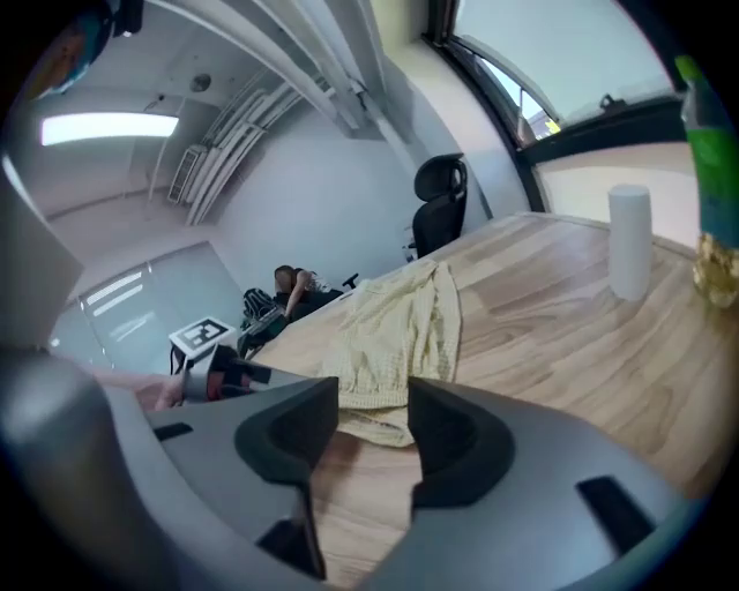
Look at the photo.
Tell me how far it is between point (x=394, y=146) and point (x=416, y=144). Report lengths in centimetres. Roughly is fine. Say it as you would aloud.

twenty-one centimetres

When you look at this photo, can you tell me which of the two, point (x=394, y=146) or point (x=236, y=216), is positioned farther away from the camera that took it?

point (x=236, y=216)

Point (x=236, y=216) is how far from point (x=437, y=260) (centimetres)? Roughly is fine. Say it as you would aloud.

three hundred two centimetres

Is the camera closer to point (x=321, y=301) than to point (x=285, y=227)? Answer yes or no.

yes

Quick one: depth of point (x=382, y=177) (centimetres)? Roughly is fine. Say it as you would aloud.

one hundred sixty-seven centimetres

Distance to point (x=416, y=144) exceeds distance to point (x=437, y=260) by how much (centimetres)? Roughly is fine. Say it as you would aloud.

seventy-four centimetres

